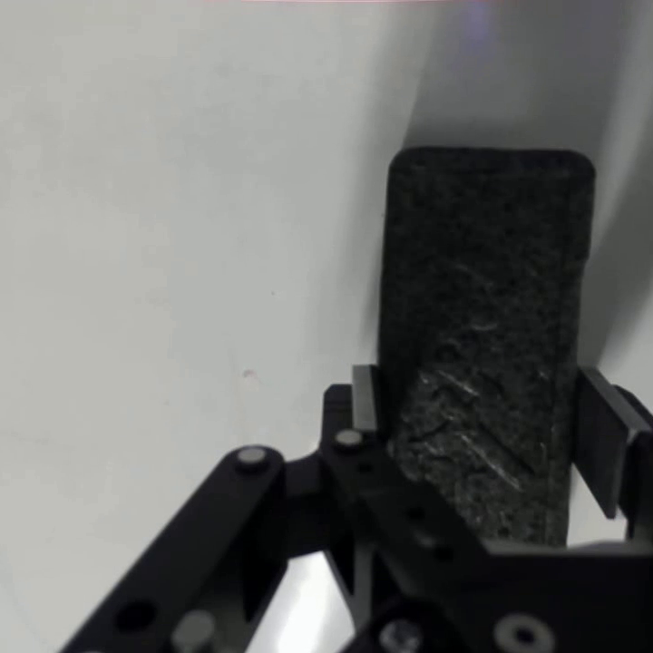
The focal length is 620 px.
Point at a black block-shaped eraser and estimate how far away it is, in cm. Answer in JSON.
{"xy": [481, 262], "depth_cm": 15.2}
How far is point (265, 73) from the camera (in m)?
0.169
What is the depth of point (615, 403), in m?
0.143
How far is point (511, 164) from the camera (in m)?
0.149
